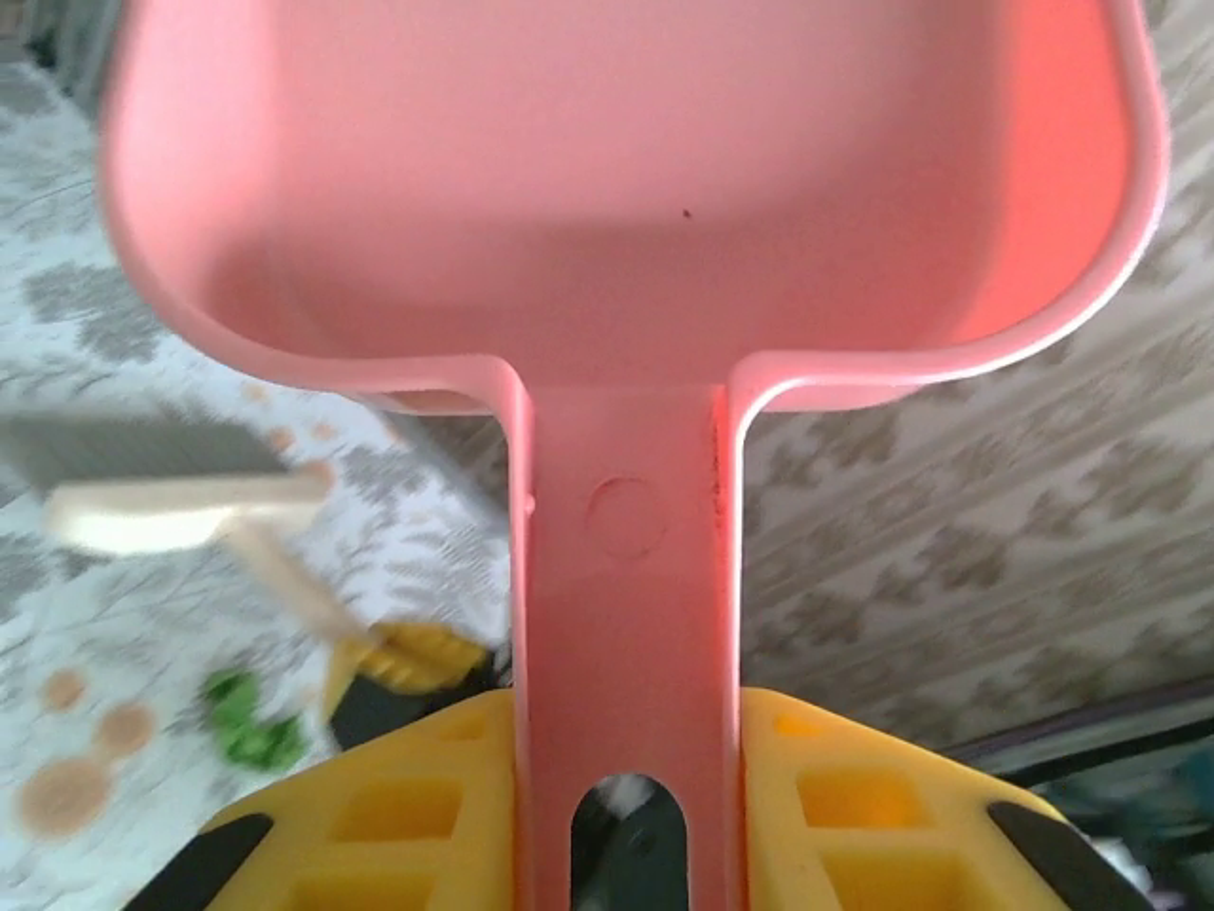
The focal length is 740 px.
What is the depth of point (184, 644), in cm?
45.6
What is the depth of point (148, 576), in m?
0.46
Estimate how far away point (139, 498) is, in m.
0.36
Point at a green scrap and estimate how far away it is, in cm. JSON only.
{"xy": [272, 744], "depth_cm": 44.5}
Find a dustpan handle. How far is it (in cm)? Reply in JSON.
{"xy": [621, 475], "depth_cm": 8.2}
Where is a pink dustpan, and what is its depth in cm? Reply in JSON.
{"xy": [630, 223], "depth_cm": 12.0}
